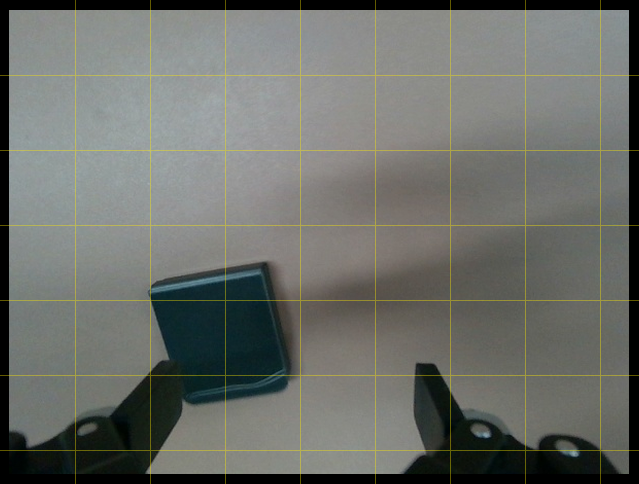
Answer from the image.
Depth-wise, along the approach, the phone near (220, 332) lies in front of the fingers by 3.2 inches.
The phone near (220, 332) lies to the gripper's left.
